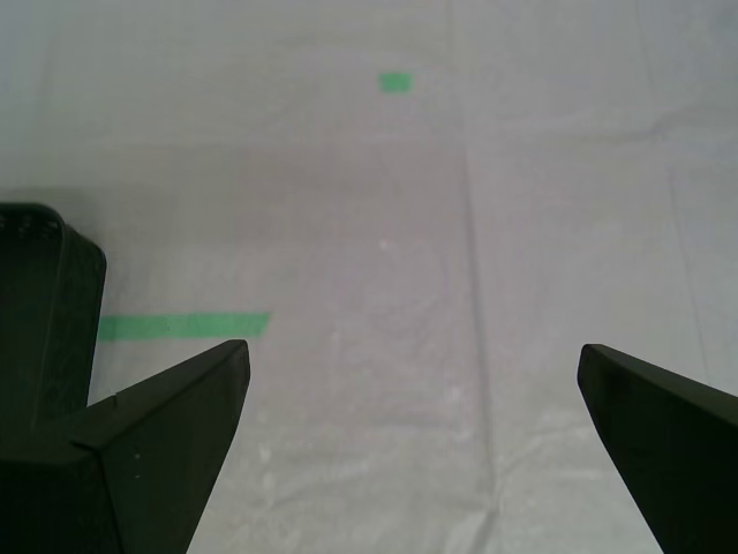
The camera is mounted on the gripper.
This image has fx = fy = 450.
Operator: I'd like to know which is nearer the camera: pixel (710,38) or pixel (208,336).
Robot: pixel (208,336)
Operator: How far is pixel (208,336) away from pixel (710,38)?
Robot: roughly 0.512 m
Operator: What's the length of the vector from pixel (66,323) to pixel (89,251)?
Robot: roughly 0.057 m
